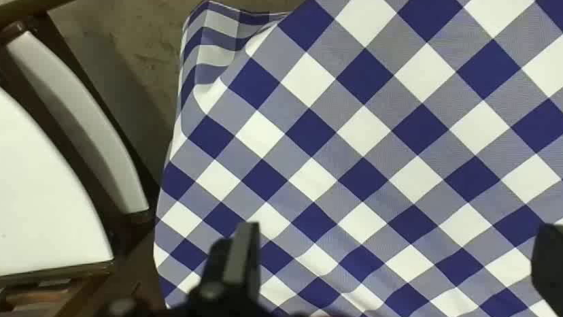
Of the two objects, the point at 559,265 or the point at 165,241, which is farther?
the point at 165,241

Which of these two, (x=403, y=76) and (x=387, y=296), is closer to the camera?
(x=403, y=76)

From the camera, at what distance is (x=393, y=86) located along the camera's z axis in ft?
1.68

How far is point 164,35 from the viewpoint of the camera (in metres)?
1.36

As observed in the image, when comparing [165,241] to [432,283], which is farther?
[165,241]

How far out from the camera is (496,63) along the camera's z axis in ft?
1.55

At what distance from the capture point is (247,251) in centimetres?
13.4

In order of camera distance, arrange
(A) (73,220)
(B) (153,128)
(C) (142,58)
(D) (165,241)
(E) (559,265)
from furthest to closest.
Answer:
(B) (153,128) > (C) (142,58) > (A) (73,220) > (D) (165,241) > (E) (559,265)

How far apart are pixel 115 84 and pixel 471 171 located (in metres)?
1.19

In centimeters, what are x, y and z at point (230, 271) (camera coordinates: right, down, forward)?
(-1.3, 2.8, 12.4)

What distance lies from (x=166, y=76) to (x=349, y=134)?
981 mm

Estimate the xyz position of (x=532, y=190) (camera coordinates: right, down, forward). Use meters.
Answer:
(0.270, 0.034, 0.524)

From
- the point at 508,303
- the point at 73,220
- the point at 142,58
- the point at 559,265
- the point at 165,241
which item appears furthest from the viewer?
the point at 142,58

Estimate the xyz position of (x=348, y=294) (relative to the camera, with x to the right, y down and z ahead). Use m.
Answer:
(0.090, 0.183, 0.660)

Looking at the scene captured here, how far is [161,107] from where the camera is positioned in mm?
1480

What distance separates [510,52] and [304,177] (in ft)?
0.84

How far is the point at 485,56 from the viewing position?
47.3cm

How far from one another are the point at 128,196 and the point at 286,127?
0.55 meters

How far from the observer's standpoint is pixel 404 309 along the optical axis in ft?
2.12

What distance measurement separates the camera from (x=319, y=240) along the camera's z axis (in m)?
0.63

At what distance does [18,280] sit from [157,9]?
0.74 meters

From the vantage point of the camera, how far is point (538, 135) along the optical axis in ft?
1.63

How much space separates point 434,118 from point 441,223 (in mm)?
133
